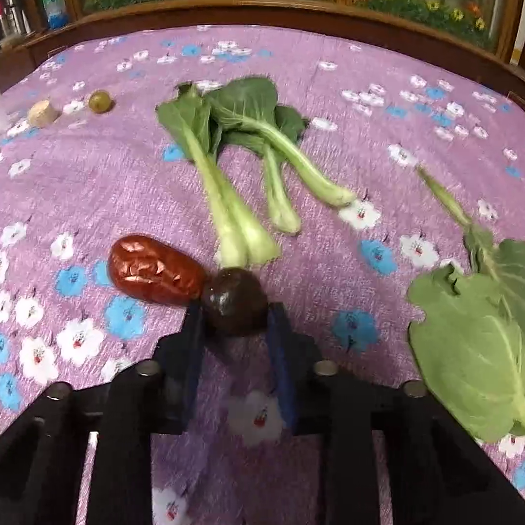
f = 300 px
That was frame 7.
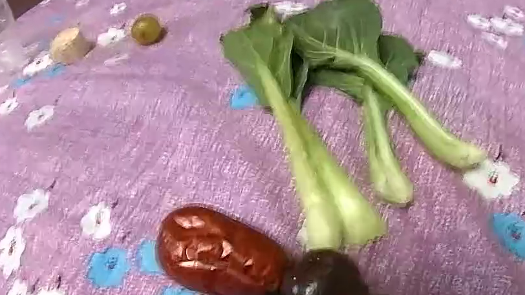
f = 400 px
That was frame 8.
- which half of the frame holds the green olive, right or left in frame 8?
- left
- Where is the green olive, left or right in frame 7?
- left
